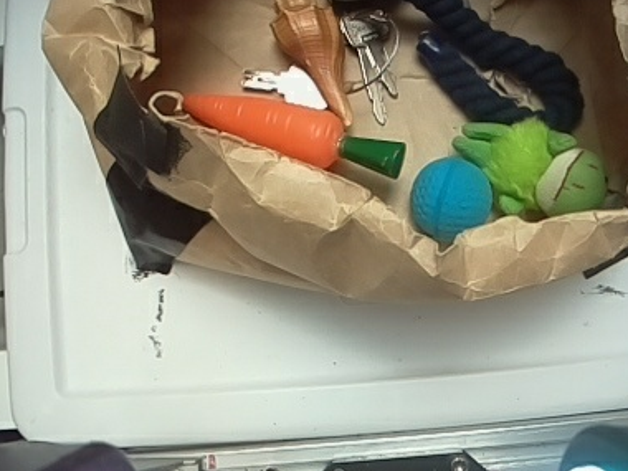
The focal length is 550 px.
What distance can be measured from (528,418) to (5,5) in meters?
0.387

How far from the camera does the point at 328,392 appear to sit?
10.85 inches

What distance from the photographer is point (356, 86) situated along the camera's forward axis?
30.5cm

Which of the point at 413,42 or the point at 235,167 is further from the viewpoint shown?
the point at 413,42

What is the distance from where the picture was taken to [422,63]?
30.4 cm

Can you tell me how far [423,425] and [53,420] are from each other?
0.641 ft

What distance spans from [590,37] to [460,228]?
130 mm

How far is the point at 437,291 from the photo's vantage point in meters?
0.183

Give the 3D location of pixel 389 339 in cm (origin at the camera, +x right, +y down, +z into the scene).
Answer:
(3.9, 5.4, 27.9)

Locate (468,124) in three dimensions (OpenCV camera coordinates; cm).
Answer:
(7.9, -5.7, 28.2)

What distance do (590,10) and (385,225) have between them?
19.9cm

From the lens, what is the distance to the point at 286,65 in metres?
0.305

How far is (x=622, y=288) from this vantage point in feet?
0.910

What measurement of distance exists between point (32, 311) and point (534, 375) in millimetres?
269

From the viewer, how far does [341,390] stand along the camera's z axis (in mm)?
275

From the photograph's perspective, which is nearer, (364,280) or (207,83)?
(364,280)

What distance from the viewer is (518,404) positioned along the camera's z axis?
10.62 inches

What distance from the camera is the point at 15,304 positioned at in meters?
0.295

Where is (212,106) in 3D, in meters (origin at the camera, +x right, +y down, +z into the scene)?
(-0.053, -0.067, 0.292)

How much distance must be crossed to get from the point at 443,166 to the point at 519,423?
0.139m

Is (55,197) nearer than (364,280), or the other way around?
(364,280)
